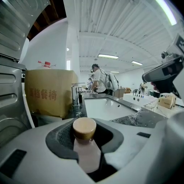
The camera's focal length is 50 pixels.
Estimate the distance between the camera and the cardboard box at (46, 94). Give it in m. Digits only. 0.38
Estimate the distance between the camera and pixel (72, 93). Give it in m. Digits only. 0.38
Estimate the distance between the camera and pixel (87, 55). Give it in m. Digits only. 3.25
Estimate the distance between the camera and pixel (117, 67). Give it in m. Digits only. 5.08
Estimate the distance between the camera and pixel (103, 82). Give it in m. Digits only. 1.36
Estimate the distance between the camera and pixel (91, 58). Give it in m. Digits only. 3.55
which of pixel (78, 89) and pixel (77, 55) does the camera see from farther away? pixel (77, 55)
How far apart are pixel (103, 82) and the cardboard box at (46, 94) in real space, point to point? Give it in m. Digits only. 1.23
